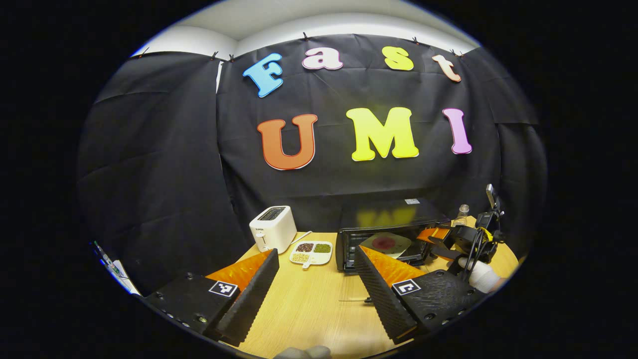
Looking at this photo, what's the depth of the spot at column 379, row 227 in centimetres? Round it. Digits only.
35
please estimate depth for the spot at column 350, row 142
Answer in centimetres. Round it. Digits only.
69
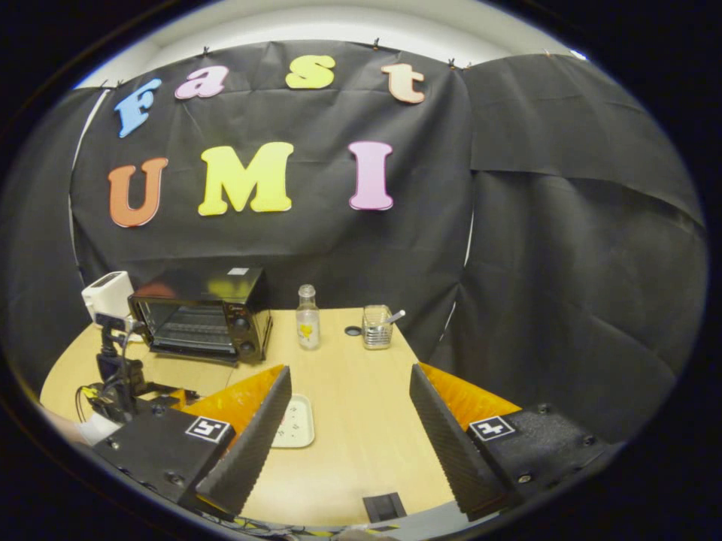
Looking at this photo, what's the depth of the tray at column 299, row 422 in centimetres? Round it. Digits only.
35
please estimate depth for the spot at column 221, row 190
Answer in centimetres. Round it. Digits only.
72
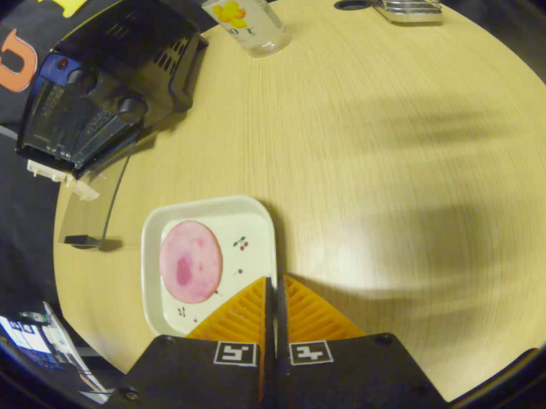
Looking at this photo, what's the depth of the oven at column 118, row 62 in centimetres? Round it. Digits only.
14
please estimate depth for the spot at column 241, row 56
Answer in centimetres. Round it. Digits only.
23
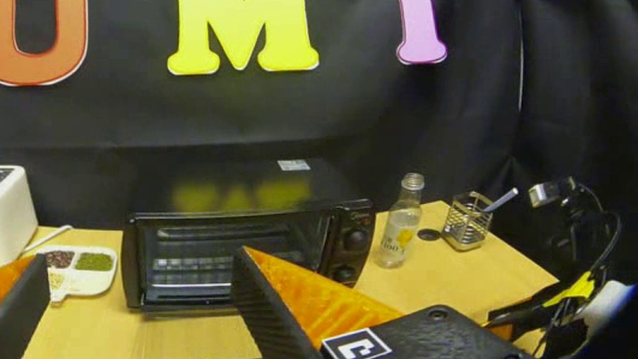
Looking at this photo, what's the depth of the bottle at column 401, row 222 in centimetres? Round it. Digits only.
62
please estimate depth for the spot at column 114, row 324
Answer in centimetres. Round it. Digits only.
44
